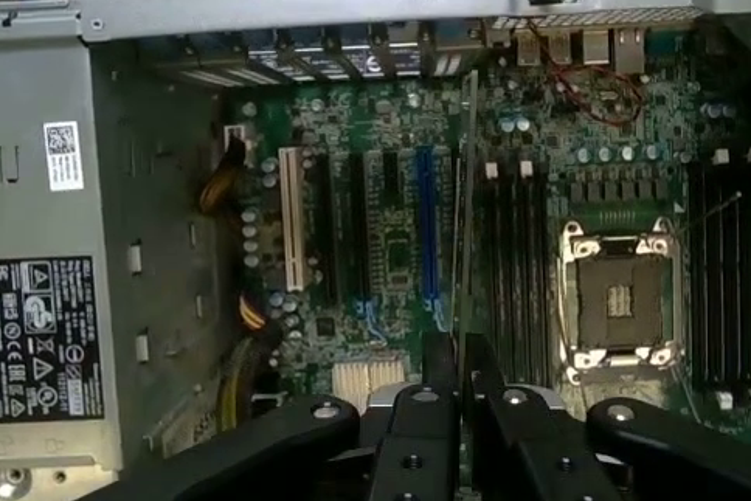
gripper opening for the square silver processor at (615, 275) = 8 cm
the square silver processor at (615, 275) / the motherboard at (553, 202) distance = 6 cm
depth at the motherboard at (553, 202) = 37 cm
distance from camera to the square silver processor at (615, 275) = 37 cm
